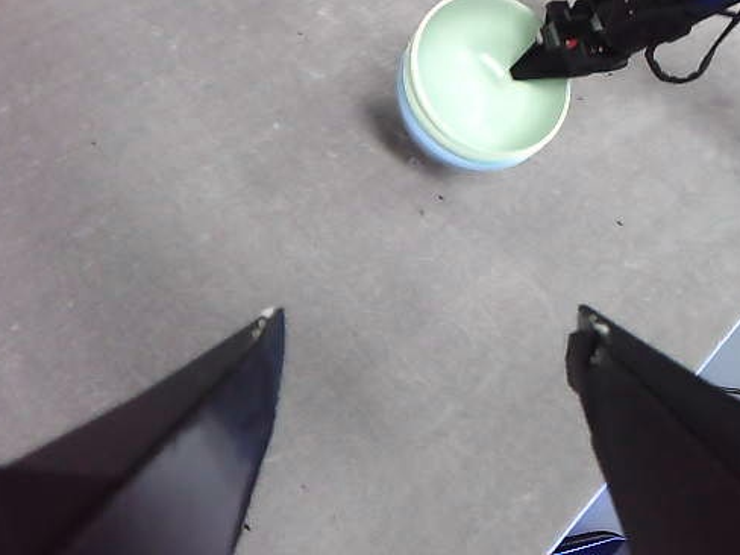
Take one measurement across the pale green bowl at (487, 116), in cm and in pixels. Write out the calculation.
Physical size: about 14.9 cm
Edges: (444, 0), (521, 159)
Apparent size = sqrt((521 - 444)^2 + (159 - 0)^2) = 177 px
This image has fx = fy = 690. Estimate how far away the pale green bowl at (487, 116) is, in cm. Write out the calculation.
Distance = focal length * physical size / apparent size = 690 * 14.9 / 177 = 58.1 cm
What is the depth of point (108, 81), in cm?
66.2
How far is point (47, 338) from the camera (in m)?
0.519
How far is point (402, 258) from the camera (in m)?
0.590
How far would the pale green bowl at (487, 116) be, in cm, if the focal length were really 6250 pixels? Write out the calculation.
Distance = focal length * physical size / apparent size = 6250 * 14.9 / 177 = 526.1 cm
